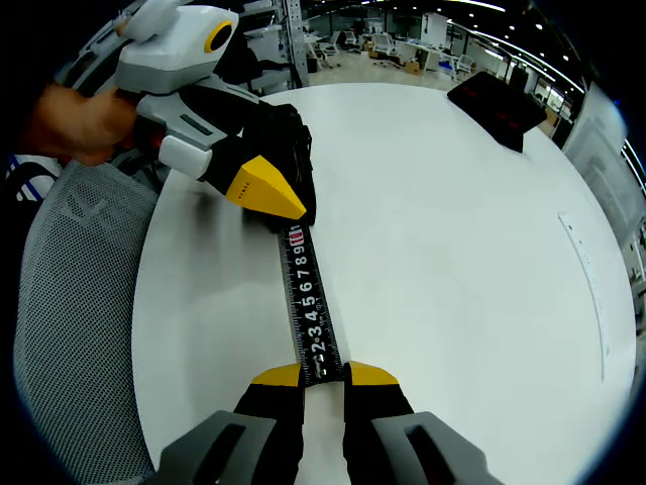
The photo places the surface at <385, 303> at a depth of 14.3 cm.
The surface at <177, 126> sits 8.8 cm from the camera.
The z-distance from the camera to the surface at <461, 360> is 11.6 cm.
As the crow flies, the surface at <187, 229> to the surface at <385, 303> is 20.4 cm.
The surface at <187, 229> is more remote from the camera than the surface at <156, 345> by 5.8 cm.
The surface at <228, 332> has a depth from the camera of 14.0 cm.
The camera is separated from the surface at <158, 297> by 15.6 cm.
